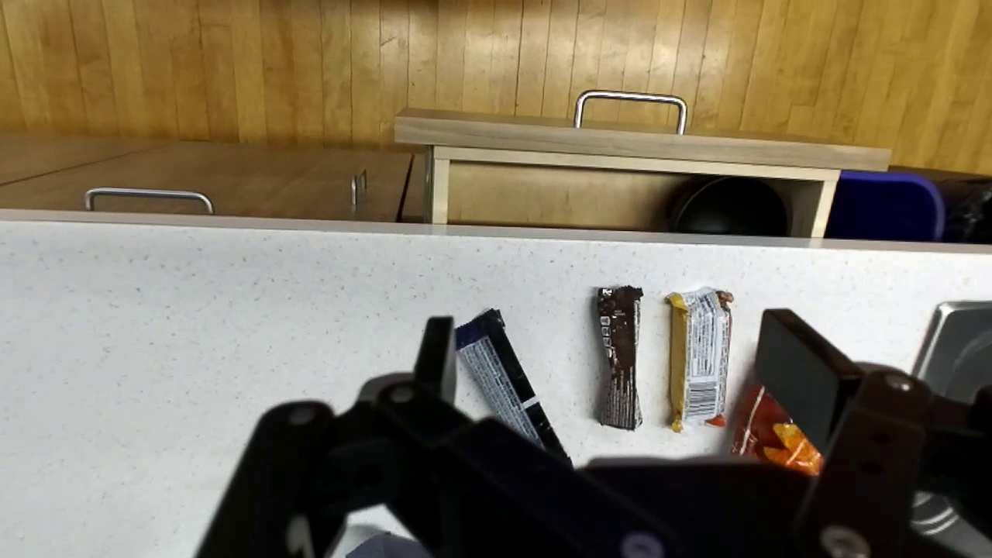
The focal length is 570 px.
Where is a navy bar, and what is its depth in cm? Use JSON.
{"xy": [509, 390], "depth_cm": 45.7}
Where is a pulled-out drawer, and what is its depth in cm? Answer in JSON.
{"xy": [528, 136], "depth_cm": 43.4}
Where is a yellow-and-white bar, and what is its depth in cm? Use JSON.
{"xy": [702, 361], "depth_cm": 47.7}
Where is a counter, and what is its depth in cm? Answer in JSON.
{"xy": [193, 348], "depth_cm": 42.5}
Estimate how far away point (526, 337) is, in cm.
45.6
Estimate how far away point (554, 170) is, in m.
0.572
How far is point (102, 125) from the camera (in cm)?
117.5
